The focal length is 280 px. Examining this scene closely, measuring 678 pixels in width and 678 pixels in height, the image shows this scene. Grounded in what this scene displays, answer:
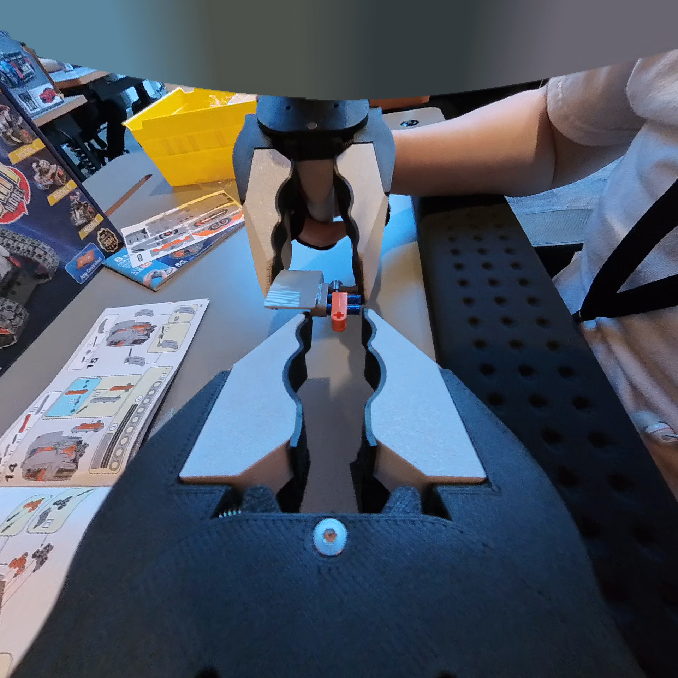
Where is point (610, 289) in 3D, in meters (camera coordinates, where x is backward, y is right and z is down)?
(-0.180, 0.172, -0.032)

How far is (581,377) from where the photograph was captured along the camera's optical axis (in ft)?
0.583

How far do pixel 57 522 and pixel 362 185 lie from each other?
0.274 meters

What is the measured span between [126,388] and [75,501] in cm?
8.7

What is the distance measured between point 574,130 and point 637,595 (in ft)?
1.100

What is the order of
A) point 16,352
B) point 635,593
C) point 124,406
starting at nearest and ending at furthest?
point 635,593
point 124,406
point 16,352

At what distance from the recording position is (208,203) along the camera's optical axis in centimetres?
45.1

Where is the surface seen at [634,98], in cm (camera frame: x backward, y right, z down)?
(-18.2, 18.8, -15.3)

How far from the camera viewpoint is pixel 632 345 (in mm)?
179

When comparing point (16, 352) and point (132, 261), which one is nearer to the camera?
point (16, 352)

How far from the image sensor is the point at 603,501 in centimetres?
13.9

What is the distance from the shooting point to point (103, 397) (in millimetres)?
241

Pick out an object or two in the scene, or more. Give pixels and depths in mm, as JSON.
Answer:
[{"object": "box", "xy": [36, 220], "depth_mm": 306}, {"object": "yellow bin", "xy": [194, 143], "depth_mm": 453}, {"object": "open instruction booklet", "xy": [110, 385], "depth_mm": 249}, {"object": "orange connector", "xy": [339, 311], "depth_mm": 139}, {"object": "grey curved panel", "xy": [293, 293], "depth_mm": 138}, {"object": "black studded board", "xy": [513, 330], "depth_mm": 206}]

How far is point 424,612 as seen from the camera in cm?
4.2

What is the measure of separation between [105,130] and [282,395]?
397.7cm

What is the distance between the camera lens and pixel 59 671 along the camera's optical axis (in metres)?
0.038

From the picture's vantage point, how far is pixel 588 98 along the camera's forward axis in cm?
23.1

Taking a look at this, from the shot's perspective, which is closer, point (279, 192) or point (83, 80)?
point (279, 192)
